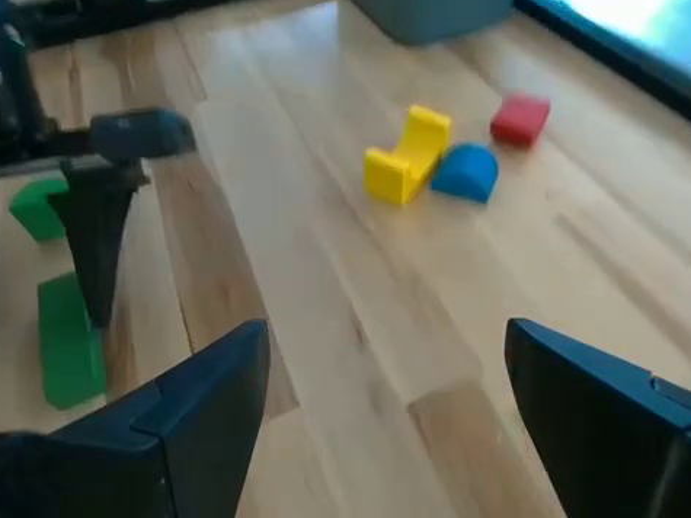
As seen in the photo, from the gripper the blue block near <466, 169> is off to the right.
The correct sideways move for the gripper to line up with the yellow arch near <408, 152> is to the right.
Which way the red cube near <521, 117> moves to reach the yellow arch near <408, 152>, left or right in the image: left.
